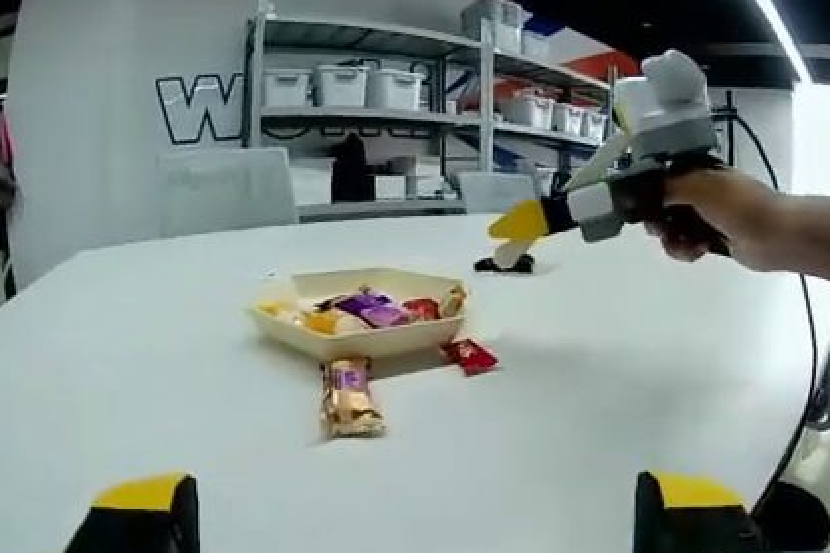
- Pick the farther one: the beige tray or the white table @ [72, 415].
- The beige tray
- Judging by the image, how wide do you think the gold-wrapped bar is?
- 3.1 cm
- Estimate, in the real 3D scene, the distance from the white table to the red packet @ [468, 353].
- 31.4 cm
